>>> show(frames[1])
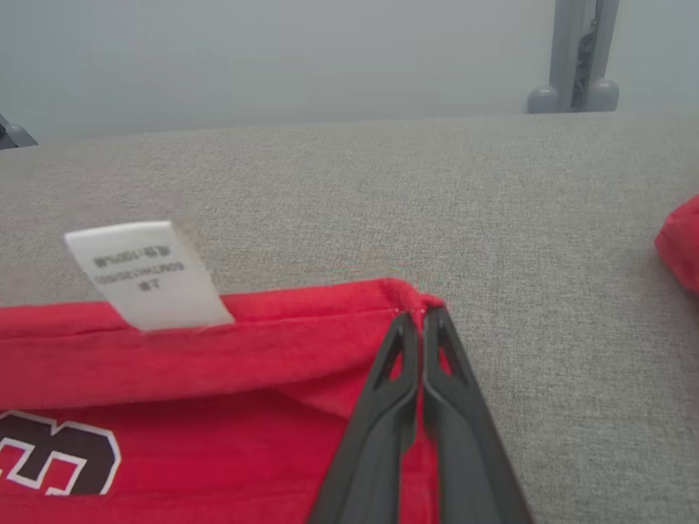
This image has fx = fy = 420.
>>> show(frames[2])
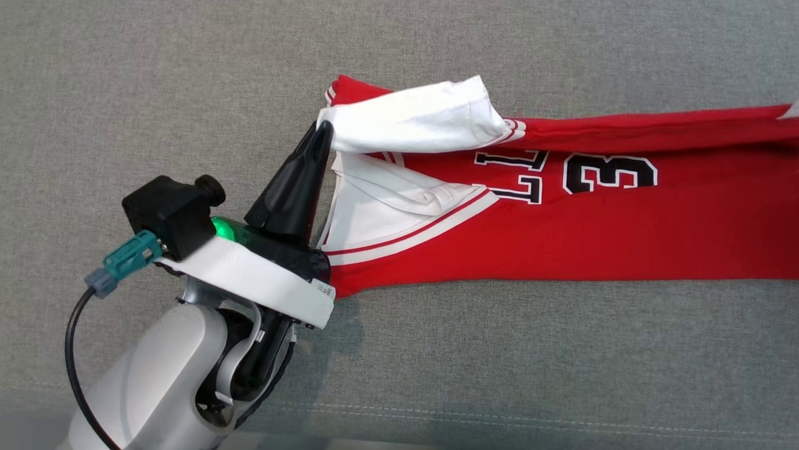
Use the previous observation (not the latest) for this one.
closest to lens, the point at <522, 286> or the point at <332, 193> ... The point at <522, 286>.
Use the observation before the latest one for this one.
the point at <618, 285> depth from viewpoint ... 18 cm.
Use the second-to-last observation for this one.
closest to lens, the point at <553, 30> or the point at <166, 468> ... The point at <166, 468>.
